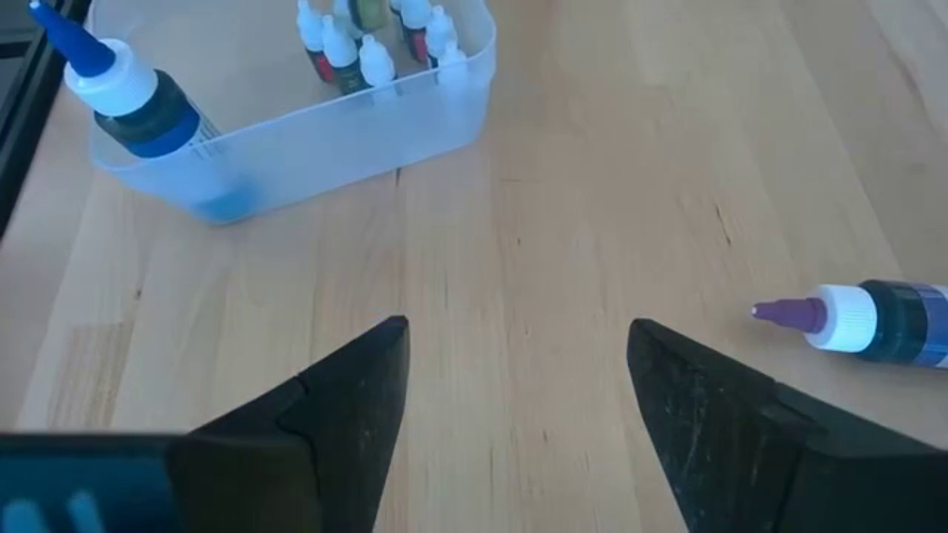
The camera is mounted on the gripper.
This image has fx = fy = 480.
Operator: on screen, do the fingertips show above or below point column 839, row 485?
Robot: above
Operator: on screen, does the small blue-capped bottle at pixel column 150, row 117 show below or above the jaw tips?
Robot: above
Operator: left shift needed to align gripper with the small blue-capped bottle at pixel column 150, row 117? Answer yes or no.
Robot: yes
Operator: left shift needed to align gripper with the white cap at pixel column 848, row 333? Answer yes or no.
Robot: no
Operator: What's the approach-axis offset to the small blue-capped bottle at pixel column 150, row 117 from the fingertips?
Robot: 10.7 cm
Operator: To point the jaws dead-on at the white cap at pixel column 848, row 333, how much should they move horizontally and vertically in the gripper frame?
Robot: 13.9 cm to the right, then 3.7 cm down
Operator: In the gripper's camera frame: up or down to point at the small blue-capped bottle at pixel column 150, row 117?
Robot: up
